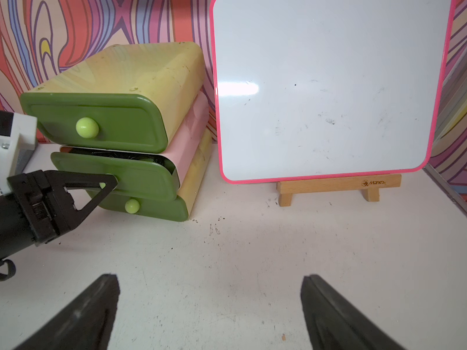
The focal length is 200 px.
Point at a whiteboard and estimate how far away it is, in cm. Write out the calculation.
Position in the image: (330, 72)
Edge pixels: (215, 91), (439, 91)
Span in the image = 439 - 215 = 224 px
Actual span: about 34.8 cm
Distance from the camera = focal length * actual span / span in the image = 200 * 34.8 / 224 = 31.1 cm
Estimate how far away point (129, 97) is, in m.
0.212
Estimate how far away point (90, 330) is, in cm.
7.6
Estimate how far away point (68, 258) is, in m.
0.335
